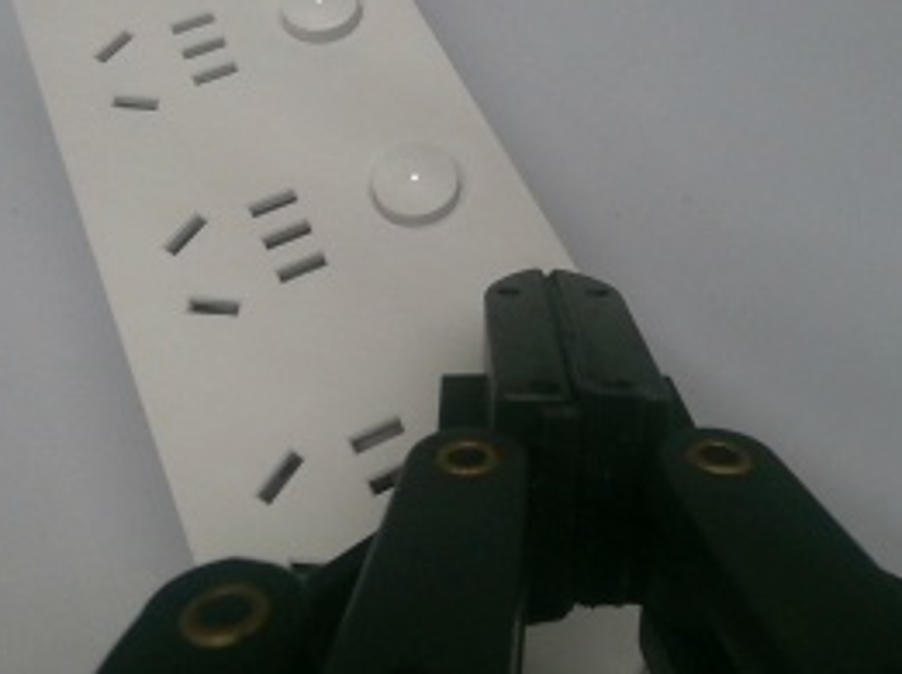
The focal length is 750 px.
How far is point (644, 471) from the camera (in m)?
0.074
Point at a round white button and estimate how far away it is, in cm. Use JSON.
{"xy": [323, 1], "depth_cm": 13.8}
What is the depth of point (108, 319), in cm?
14.4
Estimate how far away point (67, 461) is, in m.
0.132
